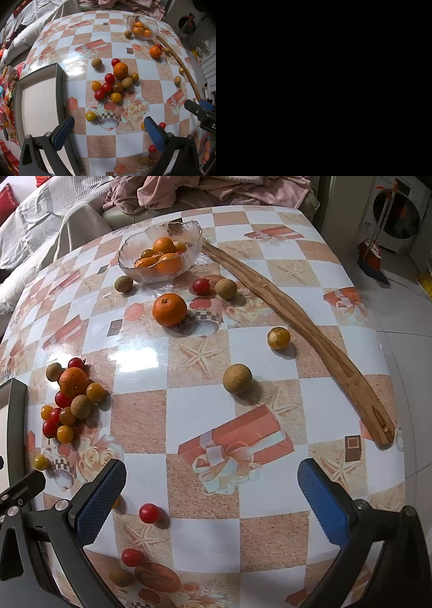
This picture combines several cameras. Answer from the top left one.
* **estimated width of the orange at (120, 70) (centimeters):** 3.3
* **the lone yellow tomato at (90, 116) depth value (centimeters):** 15.9
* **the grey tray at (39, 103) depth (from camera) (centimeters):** 17.2
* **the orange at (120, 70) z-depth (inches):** 6.6
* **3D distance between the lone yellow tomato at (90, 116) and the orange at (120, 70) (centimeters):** 11.1
